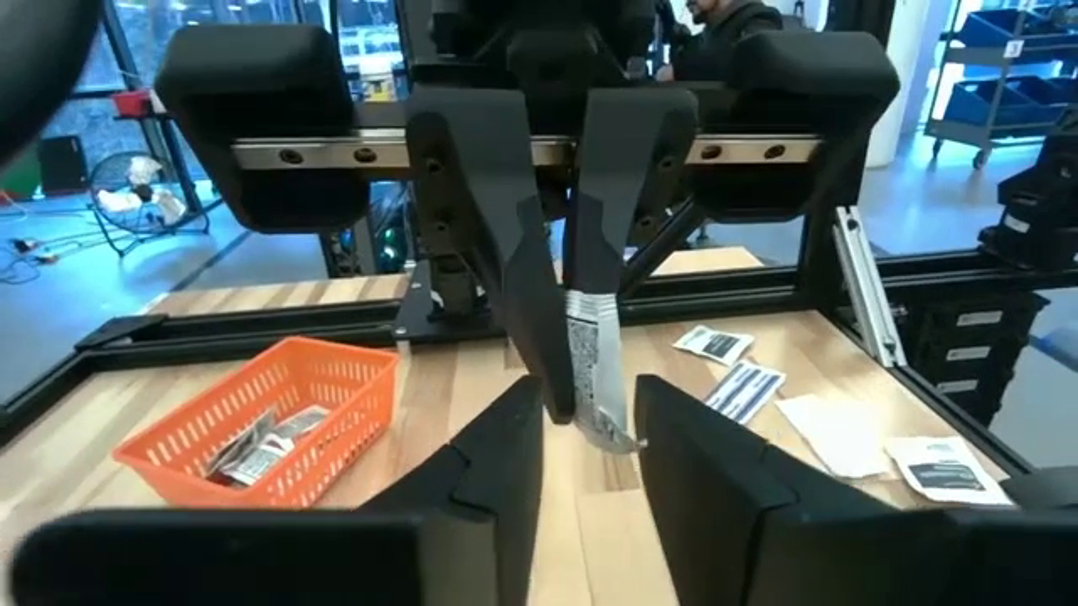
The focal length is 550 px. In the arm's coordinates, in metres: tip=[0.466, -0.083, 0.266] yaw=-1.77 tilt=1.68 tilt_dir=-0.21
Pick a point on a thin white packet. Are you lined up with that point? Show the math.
Thin white packet: pixel (836, 426)
Going straight down, the gripper lands at: (594, 428)
Offset right in the image: about 0.197 m
Offset up in the image: about 0.270 m
Image right, in the arm's axes = (cos(yaw), sin(yaw)) = (cos(-1.77), sin(-1.77)) = (-0.198, -0.980)
Image up, in the arm's axes = (-sin(yaw), cos(yaw)) = (0.980, -0.198)
Move = offset right * image right + offset up * image up = 0.197 * (-0.198, -0.980) + 0.270 * (0.980, -0.198) = (0.226, -0.247) m
Target = tip + move = (0.466, -0.083) + (0.226, -0.247) = (0.692, -0.330) m
Distance to move = sqrt(0.226^2 + (-0.247)^2) = 0.335 m
Lined up (within 0.02 m)? 0.335 >= 0.02, so no
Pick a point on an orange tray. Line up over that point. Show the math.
Orange tray: pixel (309, 372)
Going straight down, the gripper lands at: (594, 428)
Offset right in the image: about -0.219 m
Offset up in the image: about 0.337 m
Image right, in the arm's axes = (cos(yaw), sin(yaw)) = (cos(-1.77), sin(-1.77)) = (-0.198, -0.980)
Image up, in the arm's axes = (-sin(yaw), cos(yaw)) = (0.980, -0.198)
Move = offset right * image right + offset up * image up = -0.219 * (-0.198, -0.980) + 0.337 * (0.980, -0.198) = (0.374, 0.148) m
Target = tip + move = (0.466, -0.083) + (0.374, 0.148) = (0.840, 0.065) m
Distance to move = sqrt(0.374^2 + 0.148^2) = 0.402 m
Lined up before moving (within 0.02 m)? 0.402 >= 0.02, so no
